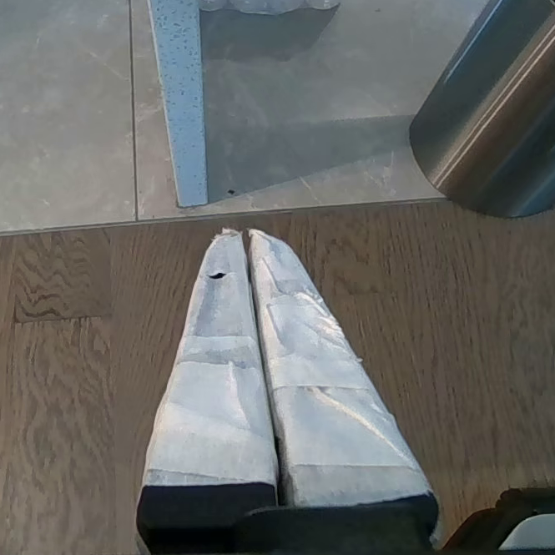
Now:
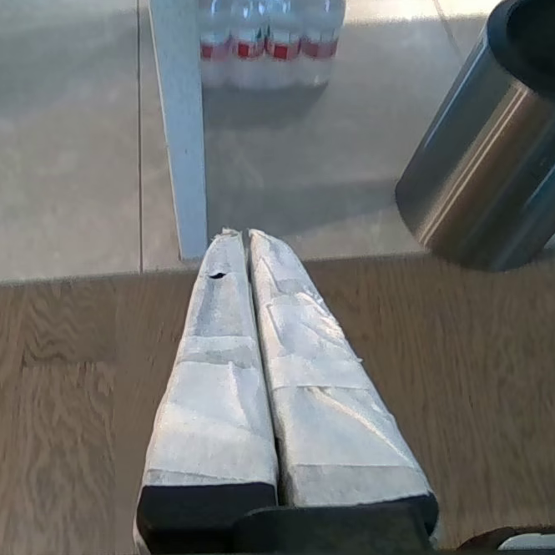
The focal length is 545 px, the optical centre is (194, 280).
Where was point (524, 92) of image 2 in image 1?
out of view
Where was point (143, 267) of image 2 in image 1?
[139, 215]
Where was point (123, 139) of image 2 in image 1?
[114, 73]
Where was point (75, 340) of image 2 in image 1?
[68, 295]
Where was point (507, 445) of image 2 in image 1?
[516, 400]
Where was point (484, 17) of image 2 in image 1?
out of view
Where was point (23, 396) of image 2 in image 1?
[17, 354]
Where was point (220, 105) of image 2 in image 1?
[220, 32]
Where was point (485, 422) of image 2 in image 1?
[495, 378]
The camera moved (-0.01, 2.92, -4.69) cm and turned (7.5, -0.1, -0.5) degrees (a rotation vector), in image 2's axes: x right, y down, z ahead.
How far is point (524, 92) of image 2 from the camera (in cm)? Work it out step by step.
Match in image 1: out of view, so can't triangulate
Depth by eye ≈ 57.8 cm
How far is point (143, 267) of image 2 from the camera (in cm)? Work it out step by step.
Match in image 1: (139, 215)
Lens distortion: small
Corrected for the turn = (139, 215) rotated by (-7.5, 0.1, 0.5) degrees = (141, 286)
Disparity in y = 286 − 267 = 19 px
Pixels from centre = 286 − 280 = 6 px
Depth = (focal length × move down − pixels from centre × move ahead) ÷ disparity = (545 × 2.92 − 6 × (-4.69)) ÷ 19 = (1591.4 − (-28.14)) ÷ 19 = 1619.54 ÷ 19 = 85.2 cm
